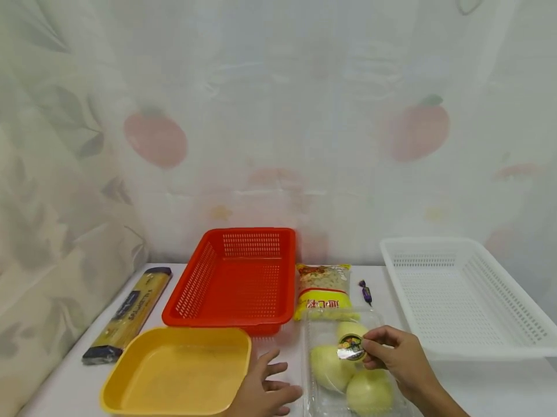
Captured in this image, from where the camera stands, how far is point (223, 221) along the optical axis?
86.0 centimetres

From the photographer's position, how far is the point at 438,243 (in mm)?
751

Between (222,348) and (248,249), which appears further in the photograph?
(248,249)

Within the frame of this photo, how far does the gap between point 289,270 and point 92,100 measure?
606 millimetres

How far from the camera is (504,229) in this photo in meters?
0.684

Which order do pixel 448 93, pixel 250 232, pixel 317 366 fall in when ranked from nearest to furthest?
pixel 317 366, pixel 448 93, pixel 250 232

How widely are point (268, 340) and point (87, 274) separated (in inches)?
18.33

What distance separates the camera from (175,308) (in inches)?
23.75

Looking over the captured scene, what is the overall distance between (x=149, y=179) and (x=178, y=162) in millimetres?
101

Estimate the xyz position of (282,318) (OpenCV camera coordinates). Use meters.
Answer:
(0.008, 0.245, 0.546)

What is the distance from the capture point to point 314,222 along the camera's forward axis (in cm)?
81.0

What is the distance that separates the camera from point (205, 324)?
1.831 ft

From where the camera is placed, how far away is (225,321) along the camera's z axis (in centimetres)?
55.9

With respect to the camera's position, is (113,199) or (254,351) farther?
(113,199)

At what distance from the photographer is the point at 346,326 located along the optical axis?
574 millimetres

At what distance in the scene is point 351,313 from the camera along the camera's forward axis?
61.2 centimetres

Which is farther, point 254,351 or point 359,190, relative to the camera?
point 359,190

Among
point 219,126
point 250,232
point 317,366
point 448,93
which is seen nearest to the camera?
point 317,366

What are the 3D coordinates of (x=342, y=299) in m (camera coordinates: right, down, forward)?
(0.157, 0.246, 0.655)

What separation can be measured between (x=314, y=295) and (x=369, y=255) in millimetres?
271

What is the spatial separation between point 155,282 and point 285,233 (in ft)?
1.281

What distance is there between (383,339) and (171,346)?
0.446m

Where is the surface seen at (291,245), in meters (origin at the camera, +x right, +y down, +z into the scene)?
(0.036, 0.113, 0.744)
